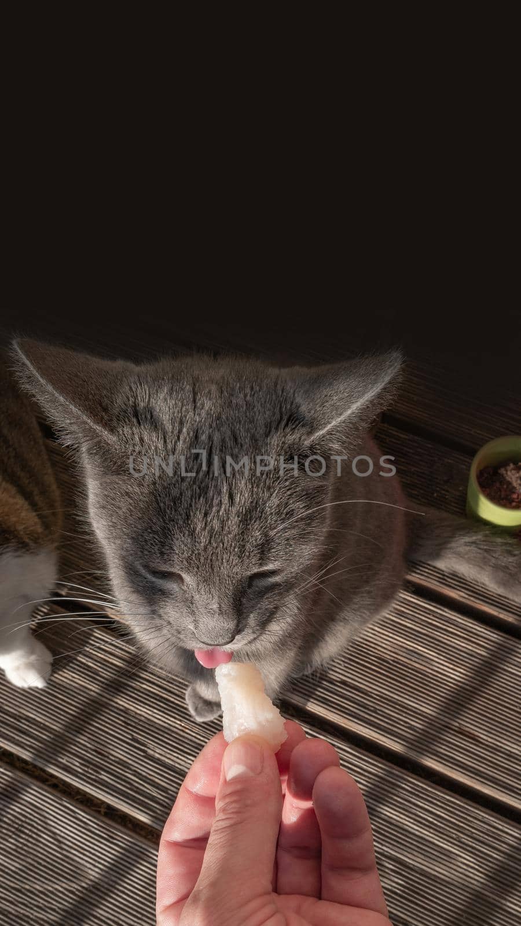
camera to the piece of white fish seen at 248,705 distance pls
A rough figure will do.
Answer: About 31 cm.
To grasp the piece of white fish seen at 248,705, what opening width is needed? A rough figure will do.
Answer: About 2 cm.
